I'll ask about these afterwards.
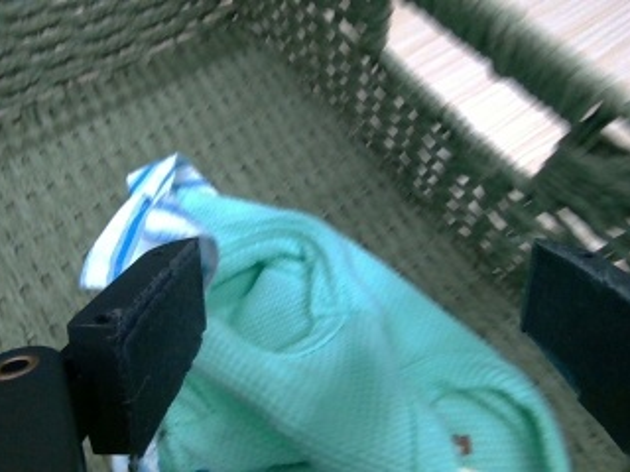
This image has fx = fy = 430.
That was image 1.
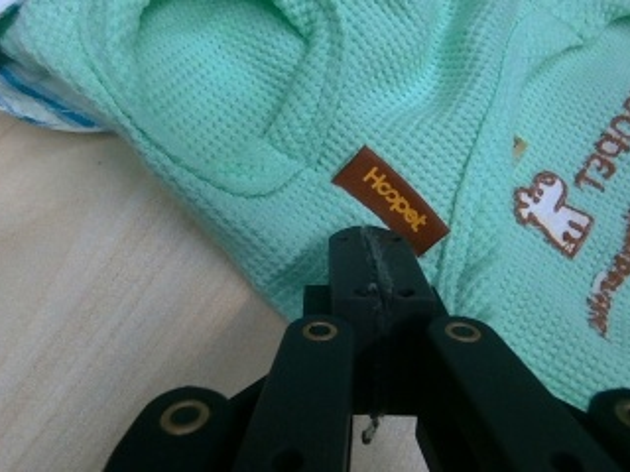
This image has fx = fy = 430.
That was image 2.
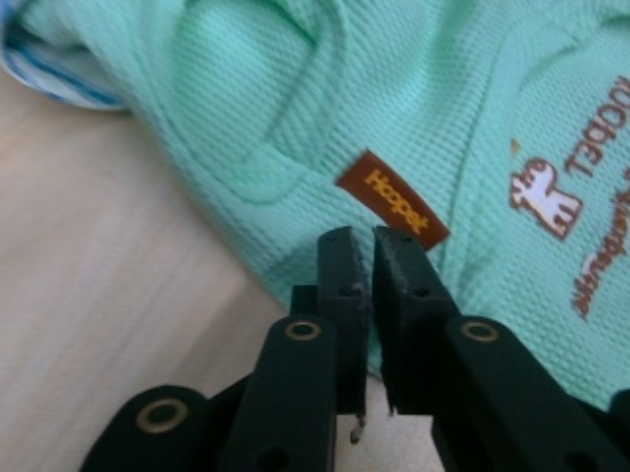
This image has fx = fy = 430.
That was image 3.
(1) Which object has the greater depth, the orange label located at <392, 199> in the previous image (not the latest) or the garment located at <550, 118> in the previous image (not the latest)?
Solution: The garment.
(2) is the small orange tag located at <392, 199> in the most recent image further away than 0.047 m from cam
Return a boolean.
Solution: True
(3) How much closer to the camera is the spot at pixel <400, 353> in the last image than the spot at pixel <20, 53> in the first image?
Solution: 0.165 m.
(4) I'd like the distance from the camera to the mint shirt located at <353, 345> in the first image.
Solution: 0.160 m.
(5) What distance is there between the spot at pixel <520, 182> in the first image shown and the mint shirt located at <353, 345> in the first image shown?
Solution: 0.085 m.
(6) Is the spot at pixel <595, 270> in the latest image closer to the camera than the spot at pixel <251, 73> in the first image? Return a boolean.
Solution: True
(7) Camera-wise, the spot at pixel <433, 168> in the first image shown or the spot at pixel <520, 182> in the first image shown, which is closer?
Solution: The spot at pixel <520, 182> in the first image shown.
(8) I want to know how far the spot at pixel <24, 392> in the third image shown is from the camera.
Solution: 0.101 m.
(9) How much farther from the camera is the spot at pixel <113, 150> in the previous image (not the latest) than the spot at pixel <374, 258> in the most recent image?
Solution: 0.021 m.
